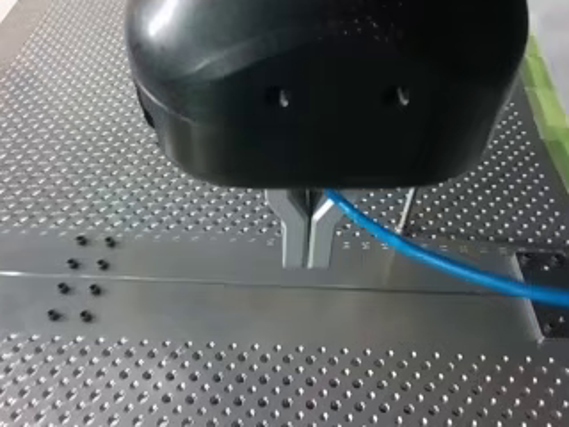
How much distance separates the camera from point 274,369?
0.469 m

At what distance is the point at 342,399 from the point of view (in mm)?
448

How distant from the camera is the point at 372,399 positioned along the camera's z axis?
449 millimetres

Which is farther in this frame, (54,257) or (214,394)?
(54,257)

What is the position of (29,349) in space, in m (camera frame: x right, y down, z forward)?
(-0.226, 0.121, 0.470)

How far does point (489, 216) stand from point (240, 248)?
27.5 cm

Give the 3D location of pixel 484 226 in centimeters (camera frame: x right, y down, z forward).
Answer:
(21.4, 1.5, 58.9)

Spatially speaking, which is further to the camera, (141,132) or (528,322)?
(141,132)

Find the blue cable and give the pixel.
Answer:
(452, 267)

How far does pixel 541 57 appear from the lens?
82.7cm

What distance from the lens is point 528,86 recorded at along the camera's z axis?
2.545ft

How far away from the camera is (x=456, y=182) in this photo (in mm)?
637

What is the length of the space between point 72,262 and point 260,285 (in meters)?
0.192

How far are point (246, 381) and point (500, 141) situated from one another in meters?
0.446

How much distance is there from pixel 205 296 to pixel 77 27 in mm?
566

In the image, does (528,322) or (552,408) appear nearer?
(552,408)

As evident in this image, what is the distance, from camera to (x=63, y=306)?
501 mm

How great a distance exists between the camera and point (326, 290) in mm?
525
